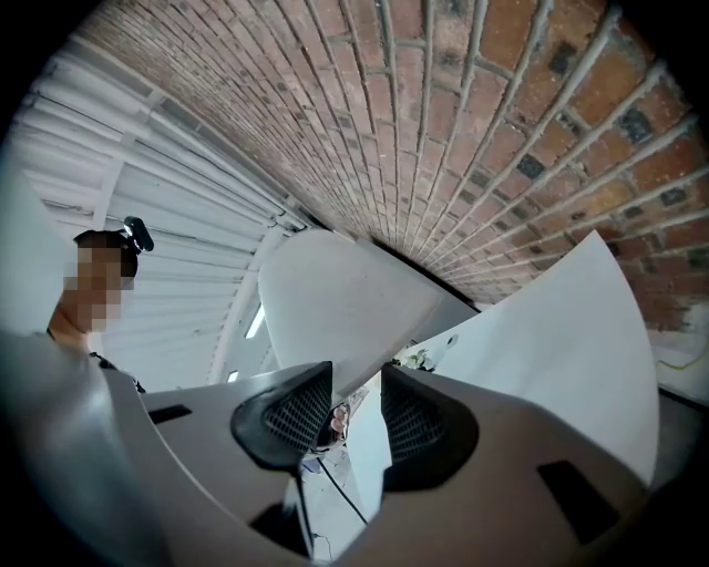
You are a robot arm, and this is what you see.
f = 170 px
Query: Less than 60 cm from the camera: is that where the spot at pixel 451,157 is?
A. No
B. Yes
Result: B. Yes
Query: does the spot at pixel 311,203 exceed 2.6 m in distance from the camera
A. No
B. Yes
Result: A. No
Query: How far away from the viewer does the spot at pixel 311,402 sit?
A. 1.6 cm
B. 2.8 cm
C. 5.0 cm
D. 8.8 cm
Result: D. 8.8 cm
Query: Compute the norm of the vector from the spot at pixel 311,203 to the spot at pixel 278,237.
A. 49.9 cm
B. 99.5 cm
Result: B. 99.5 cm
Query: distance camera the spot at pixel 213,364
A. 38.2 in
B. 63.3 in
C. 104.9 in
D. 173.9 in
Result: C. 104.9 in
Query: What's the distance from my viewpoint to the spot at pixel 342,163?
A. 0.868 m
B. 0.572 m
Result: B. 0.572 m
